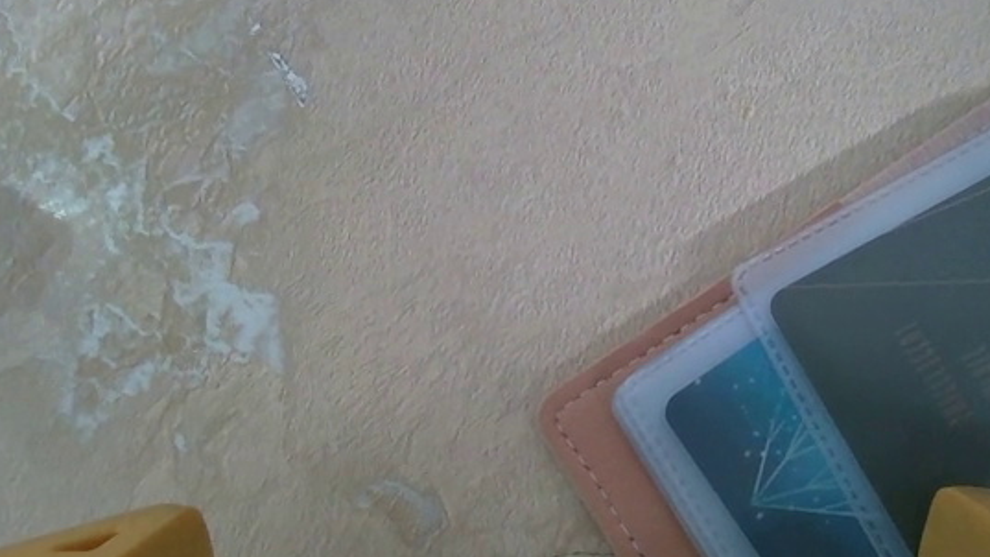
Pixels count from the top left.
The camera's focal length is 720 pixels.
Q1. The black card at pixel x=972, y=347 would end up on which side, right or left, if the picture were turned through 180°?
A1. Left.

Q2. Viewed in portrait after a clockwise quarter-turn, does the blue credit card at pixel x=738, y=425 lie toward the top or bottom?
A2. Bottom.

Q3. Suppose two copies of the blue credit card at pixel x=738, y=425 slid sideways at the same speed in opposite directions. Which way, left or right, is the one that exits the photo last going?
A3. Left.

